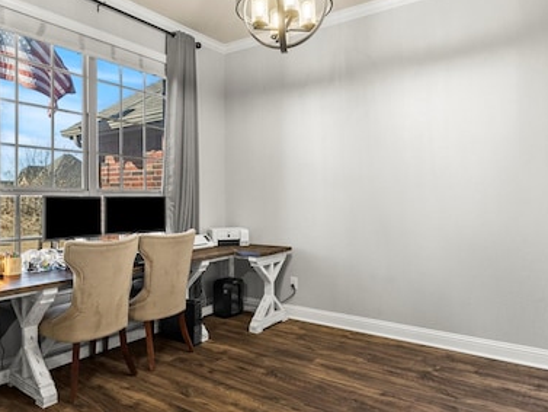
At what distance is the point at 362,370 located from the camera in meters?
3.01

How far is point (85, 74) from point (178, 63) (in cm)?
95

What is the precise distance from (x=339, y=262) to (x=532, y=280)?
1490 millimetres

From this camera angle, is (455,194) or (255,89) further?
(255,89)

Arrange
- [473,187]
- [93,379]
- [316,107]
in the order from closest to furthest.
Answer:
1. [93,379]
2. [473,187]
3. [316,107]

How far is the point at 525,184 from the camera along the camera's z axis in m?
3.11

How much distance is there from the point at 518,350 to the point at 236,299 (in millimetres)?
2429

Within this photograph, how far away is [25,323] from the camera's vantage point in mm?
2472

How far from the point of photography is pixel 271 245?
14.1 feet

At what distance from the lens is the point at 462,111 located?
3323 mm

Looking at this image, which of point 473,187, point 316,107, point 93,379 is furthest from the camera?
point 316,107

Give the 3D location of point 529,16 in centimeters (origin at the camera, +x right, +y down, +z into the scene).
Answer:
(182, -136, 308)

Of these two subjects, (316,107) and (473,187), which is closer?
(473,187)

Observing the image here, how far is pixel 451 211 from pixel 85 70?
10.3 ft

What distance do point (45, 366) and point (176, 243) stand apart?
3.69ft

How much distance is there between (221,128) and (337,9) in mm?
1690

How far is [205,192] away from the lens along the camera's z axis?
4397 mm

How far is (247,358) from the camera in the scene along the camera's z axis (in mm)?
3181

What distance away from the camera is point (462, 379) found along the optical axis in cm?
289

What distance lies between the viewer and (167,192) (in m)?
3.88

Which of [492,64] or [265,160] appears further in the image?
[265,160]

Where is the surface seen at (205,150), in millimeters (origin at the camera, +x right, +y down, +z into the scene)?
(-738, -592, 4407)

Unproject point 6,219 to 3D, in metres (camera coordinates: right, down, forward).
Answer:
(-1.85, 0.09, 2.79)
